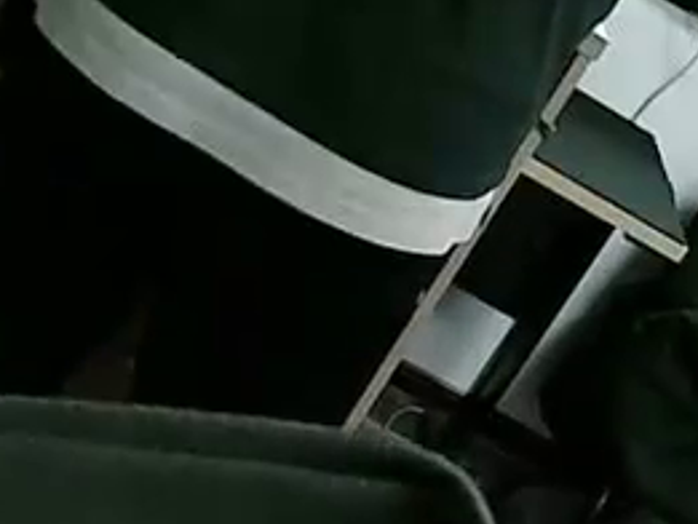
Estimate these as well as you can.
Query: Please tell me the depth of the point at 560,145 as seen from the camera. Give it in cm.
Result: 179 centimetres
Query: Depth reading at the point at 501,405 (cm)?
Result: 220 centimetres
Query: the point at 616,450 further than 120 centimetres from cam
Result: yes
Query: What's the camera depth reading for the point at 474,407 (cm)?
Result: 222 centimetres
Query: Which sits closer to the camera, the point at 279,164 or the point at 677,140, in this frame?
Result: the point at 279,164
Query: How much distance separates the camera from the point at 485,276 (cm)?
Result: 207 centimetres
